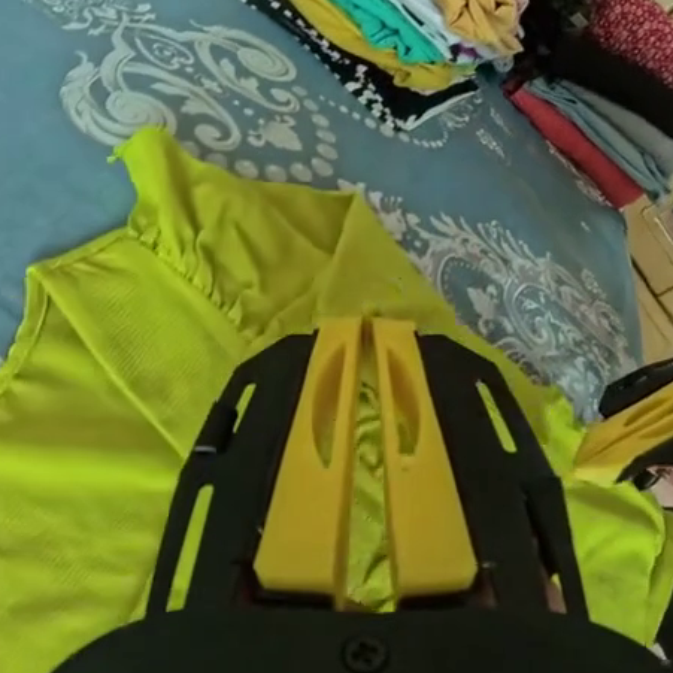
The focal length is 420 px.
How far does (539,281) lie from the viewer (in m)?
0.56

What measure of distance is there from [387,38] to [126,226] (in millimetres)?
421

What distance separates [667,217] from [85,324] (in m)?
1.98

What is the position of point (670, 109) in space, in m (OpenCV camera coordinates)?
(0.824, -0.574, 0.747)

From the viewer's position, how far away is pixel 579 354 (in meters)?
0.54

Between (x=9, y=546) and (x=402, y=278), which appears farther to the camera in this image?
(x=402, y=278)

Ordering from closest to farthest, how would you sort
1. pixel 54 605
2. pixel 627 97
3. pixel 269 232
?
1. pixel 54 605
2. pixel 269 232
3. pixel 627 97

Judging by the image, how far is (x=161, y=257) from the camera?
0.896 feet

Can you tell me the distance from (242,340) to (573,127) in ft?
3.48

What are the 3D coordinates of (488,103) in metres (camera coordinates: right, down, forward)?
(0.331, -0.519, 0.811)

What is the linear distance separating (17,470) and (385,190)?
1.426 ft

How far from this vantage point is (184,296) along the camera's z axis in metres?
0.28

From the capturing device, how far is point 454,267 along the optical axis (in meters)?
0.47

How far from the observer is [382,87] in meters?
0.52

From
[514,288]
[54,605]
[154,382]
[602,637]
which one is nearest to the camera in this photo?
[602,637]

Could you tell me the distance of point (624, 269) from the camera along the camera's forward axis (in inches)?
32.35

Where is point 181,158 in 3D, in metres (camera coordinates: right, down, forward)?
(-0.117, -0.132, 0.287)

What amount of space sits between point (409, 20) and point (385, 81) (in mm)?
92

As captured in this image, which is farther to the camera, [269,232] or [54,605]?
[269,232]

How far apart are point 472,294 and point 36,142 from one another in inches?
17.99

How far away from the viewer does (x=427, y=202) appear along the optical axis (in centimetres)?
49.9

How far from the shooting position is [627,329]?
669 millimetres

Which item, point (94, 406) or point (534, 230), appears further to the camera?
point (534, 230)
